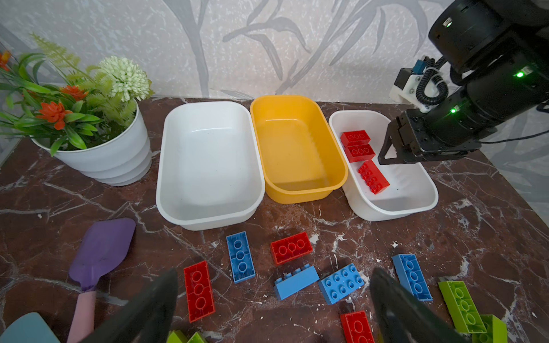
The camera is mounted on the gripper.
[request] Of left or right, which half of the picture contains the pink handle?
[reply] left
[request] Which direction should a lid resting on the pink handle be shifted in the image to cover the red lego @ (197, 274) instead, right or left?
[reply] right
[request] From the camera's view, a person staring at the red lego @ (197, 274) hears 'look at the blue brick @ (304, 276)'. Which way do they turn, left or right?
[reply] right
